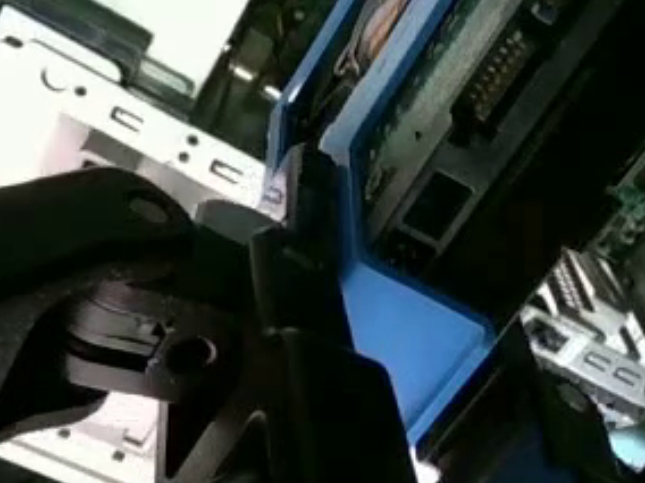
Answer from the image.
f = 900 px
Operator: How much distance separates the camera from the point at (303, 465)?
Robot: Around 8.1 centimeters.
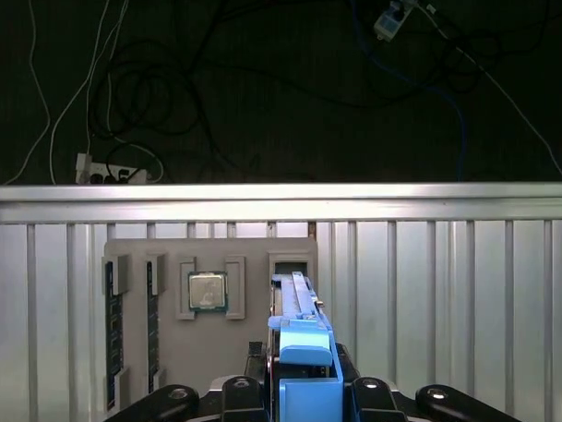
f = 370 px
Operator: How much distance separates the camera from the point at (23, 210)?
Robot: Around 35.8 centimeters.
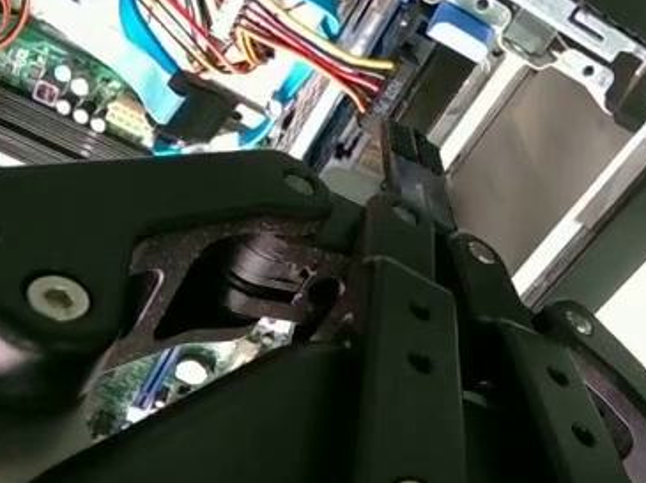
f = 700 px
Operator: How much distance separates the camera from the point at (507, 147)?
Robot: Around 32.9 centimeters.
